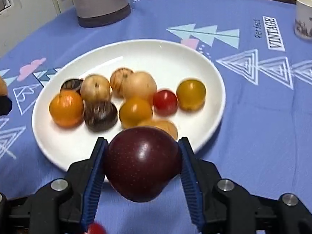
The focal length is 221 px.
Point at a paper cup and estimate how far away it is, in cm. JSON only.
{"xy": [308, 17], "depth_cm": 34.6}
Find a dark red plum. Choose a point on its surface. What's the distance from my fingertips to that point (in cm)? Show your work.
Where the fingertips would meet: at (143, 150), depth ~ 12.9 cm
Dark red plum: at (143, 164), depth ~ 9.4 cm
Ahead = object depth - fingertip depth = 9.4 - 12.9 = -3.5 cm
Right of the fingertips ~ 0.0 cm
Down from the fingertips ~ -0.4 cm
Distance = sqrt(ahead**2 + right**2 + down**2) = sqrt((-3.5)**2 + 0.0**2 + (-0.4)**2) = 3.5 cm
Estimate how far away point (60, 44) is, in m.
0.516
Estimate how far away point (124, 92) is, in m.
0.279
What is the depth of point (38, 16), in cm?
143.0
